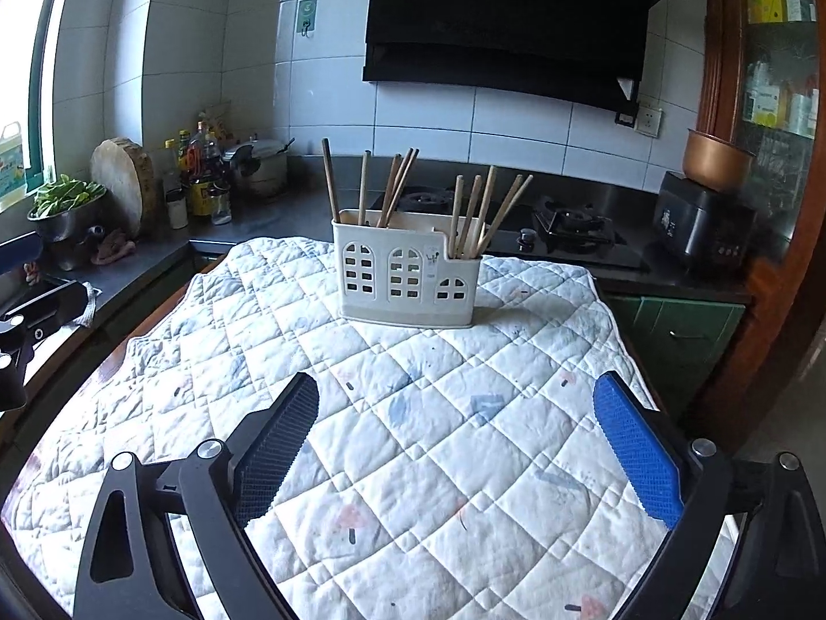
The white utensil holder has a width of 191 mm.
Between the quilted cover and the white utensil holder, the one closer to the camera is the quilted cover.
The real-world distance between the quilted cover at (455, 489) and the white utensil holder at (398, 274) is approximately 277 mm.
